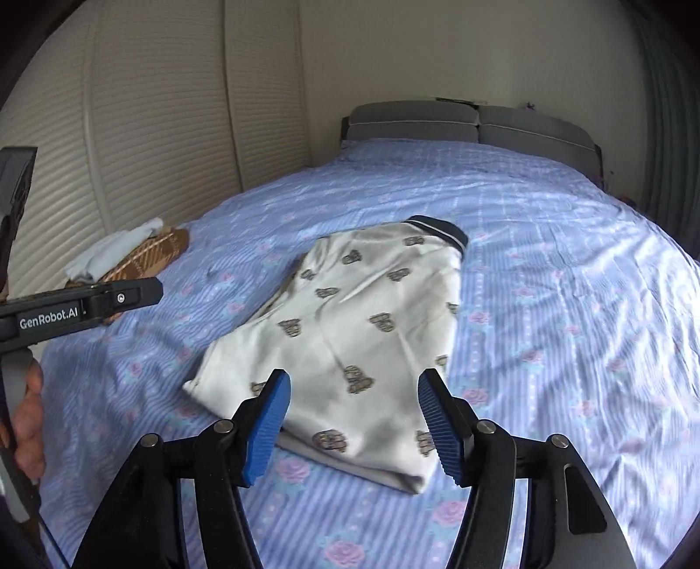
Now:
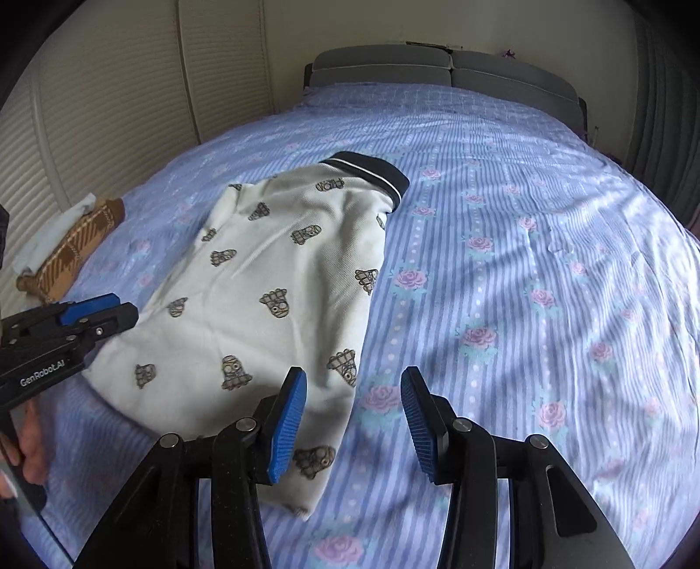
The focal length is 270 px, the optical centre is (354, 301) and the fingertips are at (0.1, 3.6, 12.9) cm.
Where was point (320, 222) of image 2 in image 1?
[410, 266]
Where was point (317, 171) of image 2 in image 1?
[402, 229]
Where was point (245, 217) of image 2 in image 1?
[339, 261]
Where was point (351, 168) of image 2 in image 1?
[428, 229]
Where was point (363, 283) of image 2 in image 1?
[453, 312]
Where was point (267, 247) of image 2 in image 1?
[368, 286]
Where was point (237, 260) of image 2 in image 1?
[342, 295]
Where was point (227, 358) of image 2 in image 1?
[348, 368]
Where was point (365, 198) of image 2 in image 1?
[442, 251]
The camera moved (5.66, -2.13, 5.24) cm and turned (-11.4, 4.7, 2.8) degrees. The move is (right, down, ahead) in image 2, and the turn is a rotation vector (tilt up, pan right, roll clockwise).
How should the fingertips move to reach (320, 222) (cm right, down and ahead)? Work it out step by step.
In image 1: (410, 266)
Lens distortion: small
Corrected for the turn = (410, 266) rotated by (11.4, -4.7, -2.8) degrees = (386, 208)
Disparity in x = 386 - 320 = 66 px
Pixels from centre = 386 - 354 = 32 px
Depth = (focal length * move right - pixels from centre * move ahead) / disparity = (270 * 5.66 - 32 * 5.24) / 66 = (1528.2 - 167.68) / 66 = 1360.52 / 66 = 20.6 cm
Right of the camera: about -2.6 cm
Down from the camera: about -6.2 cm
From the fingertips = (right, down, depth) - fingertips = (-2.6, -6.2, 20.6) - (0.1, 3.6, 12.9) = (-2.7, -9.8, 7.7) cm
Would the fingertips close on that exact spot? no
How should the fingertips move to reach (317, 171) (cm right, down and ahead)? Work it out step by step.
In image 1: (402, 229)
Lens distortion: too large to triangulate
Depth by eye: about 21.4 cm
Right of the camera: about -3.2 cm
Down from the camera: about -11.3 cm
From the fingertips = (right, down, depth) - fingertips = (-3.2, -11.3, 21.4) - (0.1, 3.6, 12.9) = (-3.3, -14.9, 8.5) cm
Would the fingertips close on that exact spot? no
